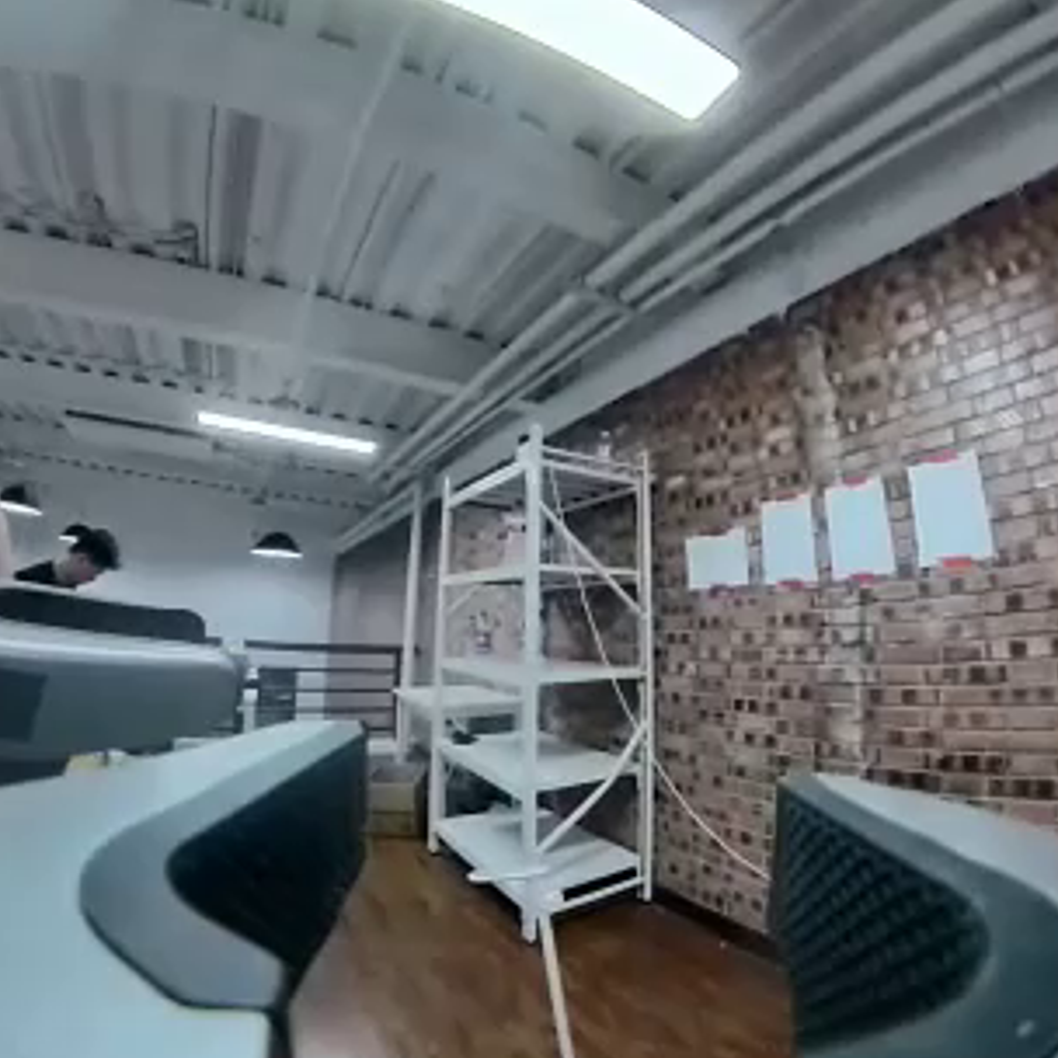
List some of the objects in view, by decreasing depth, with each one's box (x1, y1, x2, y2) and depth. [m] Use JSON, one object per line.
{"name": "white metal shelf", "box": [397, 686, 519, 724], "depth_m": 2.683}
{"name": "white metal shelf", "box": [442, 734, 623, 800], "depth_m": 2.081}
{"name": "white paper sheet", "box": [686, 526, 752, 592], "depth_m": 1.988}
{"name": "white metal shelf", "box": [442, 654, 644, 693], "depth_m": 1.983}
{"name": "white metal shelf", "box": [435, 811, 640, 915], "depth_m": 1.872}
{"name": "white paper sheet", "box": [762, 494, 818, 588], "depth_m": 1.718}
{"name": "white paper sheet", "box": [825, 477, 894, 578], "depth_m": 1.486}
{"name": "white paper sheet", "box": [908, 452, 995, 571], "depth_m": 1.259}

